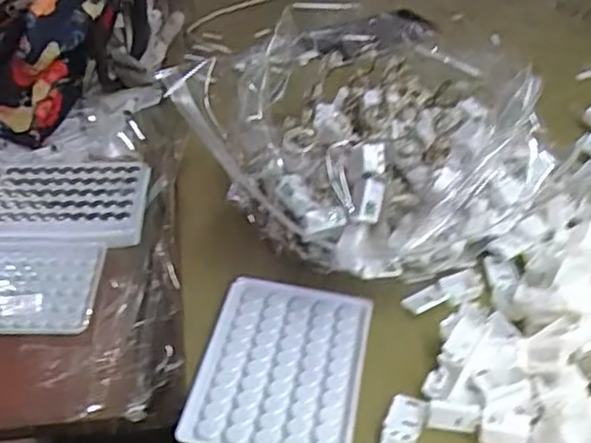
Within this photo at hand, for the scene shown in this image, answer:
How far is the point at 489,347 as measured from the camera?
42.7cm

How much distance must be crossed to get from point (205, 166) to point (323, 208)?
15.7 cm

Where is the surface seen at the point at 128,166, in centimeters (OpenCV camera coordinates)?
(-14.6, -4.8, 61.9)

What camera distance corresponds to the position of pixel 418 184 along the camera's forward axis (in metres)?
0.46

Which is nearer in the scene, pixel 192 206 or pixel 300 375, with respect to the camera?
pixel 300 375

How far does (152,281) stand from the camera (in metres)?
0.54

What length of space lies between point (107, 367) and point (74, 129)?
11.05 inches

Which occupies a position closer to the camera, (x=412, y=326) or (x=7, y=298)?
(x=412, y=326)

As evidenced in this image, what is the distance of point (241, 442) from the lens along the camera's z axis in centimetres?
39.3

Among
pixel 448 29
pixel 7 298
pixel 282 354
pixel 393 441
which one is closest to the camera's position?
pixel 393 441

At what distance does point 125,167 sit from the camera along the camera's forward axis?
61.6cm

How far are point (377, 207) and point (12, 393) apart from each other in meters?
0.26

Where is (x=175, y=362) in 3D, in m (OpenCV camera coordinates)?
(-0.081, 0.096, 0.486)

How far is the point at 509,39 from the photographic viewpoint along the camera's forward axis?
786 millimetres

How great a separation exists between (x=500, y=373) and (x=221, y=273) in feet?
0.63

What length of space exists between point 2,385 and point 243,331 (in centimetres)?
16.3

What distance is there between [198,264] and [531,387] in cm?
23.0

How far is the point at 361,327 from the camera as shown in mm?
458

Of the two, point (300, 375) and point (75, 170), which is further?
point (75, 170)

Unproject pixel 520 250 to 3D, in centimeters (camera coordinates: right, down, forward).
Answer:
(16.1, 2.1, 51.1)

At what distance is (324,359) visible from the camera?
0.44 metres

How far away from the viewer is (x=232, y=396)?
0.41 metres

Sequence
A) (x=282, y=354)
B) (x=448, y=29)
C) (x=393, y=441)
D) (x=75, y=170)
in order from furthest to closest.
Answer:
(x=448, y=29)
(x=75, y=170)
(x=282, y=354)
(x=393, y=441)
